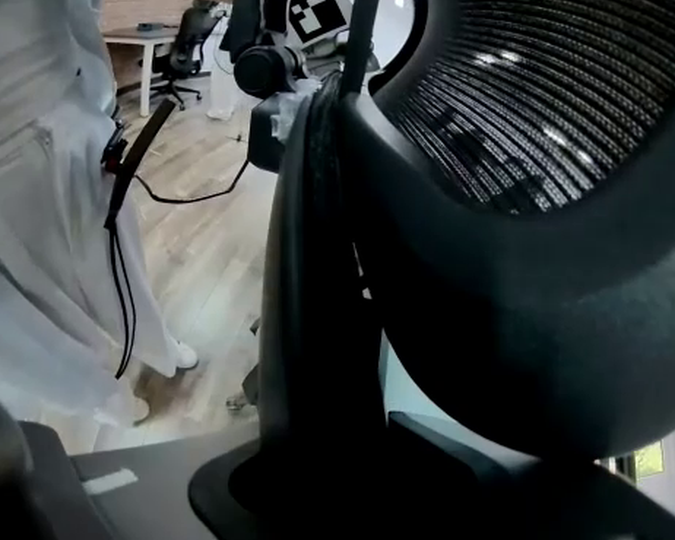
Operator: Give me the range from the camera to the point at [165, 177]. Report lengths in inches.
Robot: Roughly 51.9 in from the viewpoint.
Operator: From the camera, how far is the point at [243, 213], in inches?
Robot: It's roughly 55.6 in from the lens.
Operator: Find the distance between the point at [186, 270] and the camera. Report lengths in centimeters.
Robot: Its depth is about 103.3 cm.
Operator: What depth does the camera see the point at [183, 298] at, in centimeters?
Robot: Around 94.6 cm.
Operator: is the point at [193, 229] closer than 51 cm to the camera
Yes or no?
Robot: no
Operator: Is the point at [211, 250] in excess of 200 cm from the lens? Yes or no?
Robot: no
